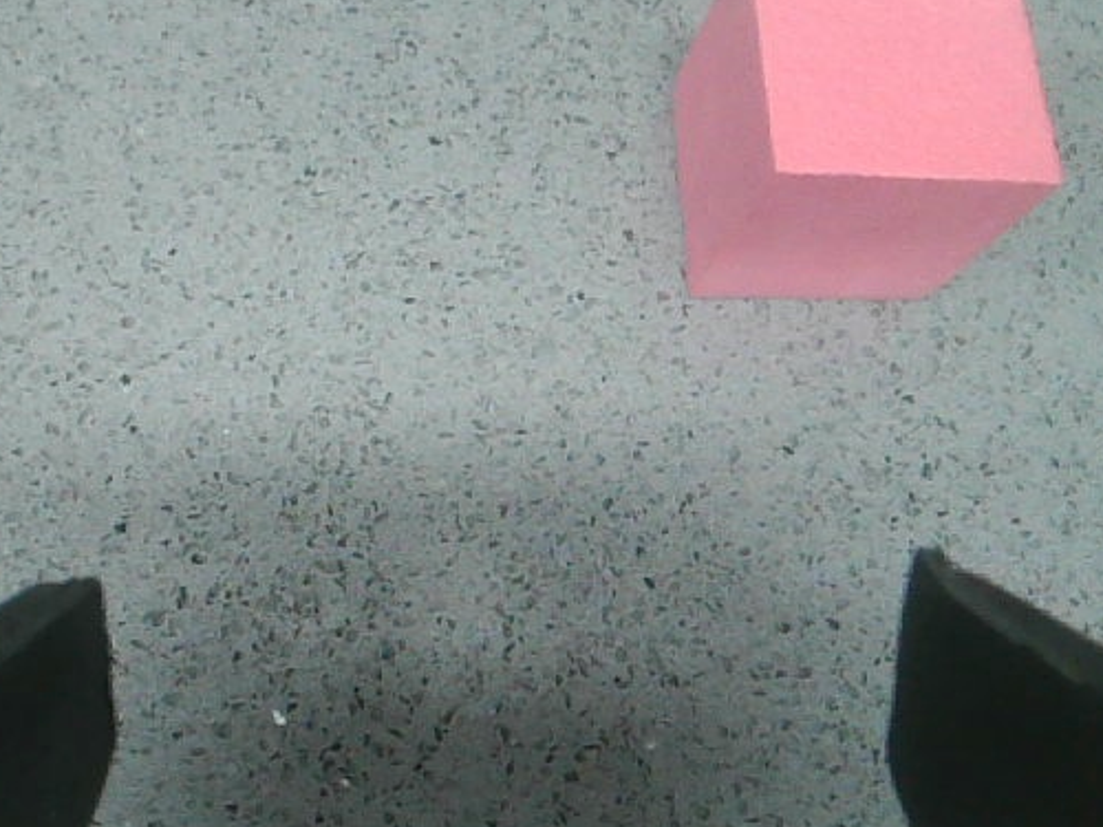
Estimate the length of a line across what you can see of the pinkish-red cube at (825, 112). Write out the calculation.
Physical size ≈ 8.3 cm
Opposite edges: (676, 112), (1046, 112)
Size in the image = 1046 - 676 = 370 px
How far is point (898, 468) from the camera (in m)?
0.253
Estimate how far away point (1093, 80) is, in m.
0.298
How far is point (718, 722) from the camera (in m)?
0.229
